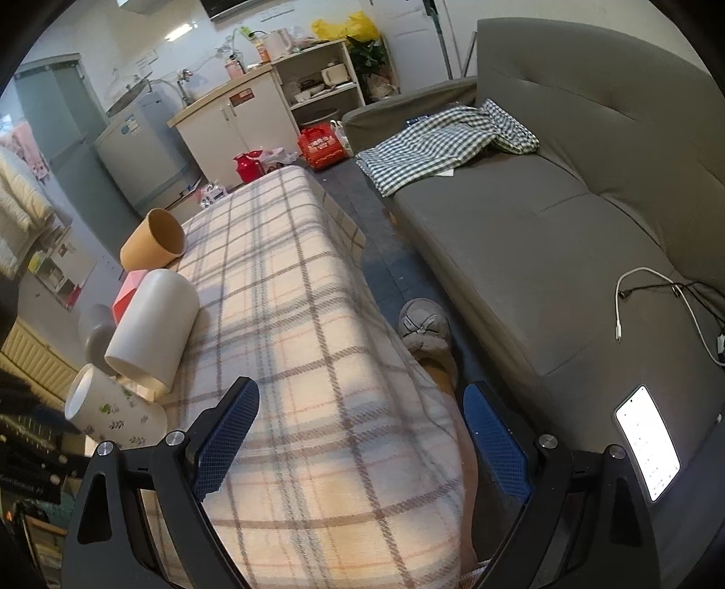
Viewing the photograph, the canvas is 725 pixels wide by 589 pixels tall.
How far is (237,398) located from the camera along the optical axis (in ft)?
0.306

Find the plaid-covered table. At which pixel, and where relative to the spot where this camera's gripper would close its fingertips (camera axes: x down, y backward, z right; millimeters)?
(308, 317), offset (-26, -80, -42)

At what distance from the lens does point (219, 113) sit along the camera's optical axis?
1.285 m

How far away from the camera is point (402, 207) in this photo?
649 mm

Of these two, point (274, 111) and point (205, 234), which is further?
point (274, 111)

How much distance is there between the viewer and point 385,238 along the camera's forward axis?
1056 mm

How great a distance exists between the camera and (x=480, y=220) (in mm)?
521

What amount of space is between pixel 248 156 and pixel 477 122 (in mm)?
1224

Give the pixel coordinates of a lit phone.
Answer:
(646, 442)

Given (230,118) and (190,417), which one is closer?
(190,417)

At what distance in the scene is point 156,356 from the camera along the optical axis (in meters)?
0.179

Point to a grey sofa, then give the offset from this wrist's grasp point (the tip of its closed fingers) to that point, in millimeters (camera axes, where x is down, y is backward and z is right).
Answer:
(544,249), offset (-137, -302, 334)

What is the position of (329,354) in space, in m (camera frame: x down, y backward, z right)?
(0.034, -0.185, -0.023)

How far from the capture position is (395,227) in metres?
1.082

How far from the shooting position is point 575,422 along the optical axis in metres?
0.271

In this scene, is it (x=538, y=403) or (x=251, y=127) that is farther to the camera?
(x=251, y=127)

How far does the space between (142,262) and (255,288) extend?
22.6 cm

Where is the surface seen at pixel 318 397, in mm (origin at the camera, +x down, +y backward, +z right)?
(59, -168, -28)

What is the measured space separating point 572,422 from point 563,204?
47.0 cm

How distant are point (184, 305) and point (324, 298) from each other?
0.133 meters
